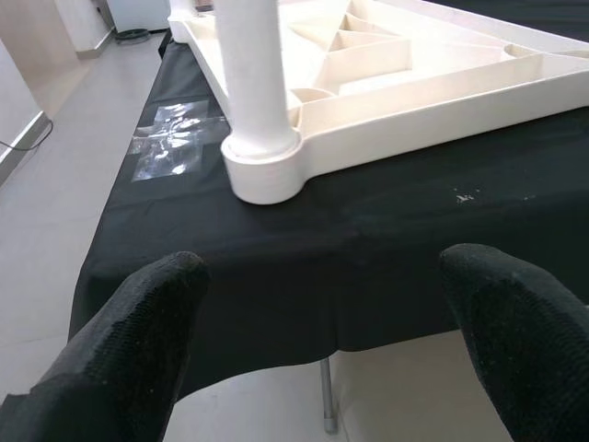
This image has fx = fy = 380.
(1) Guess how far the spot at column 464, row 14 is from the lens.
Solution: 402mm from the camera.
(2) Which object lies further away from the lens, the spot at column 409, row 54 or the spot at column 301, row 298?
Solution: The farther one is the spot at column 409, row 54.
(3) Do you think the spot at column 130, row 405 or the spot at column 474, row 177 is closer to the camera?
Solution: Closer: the spot at column 130, row 405
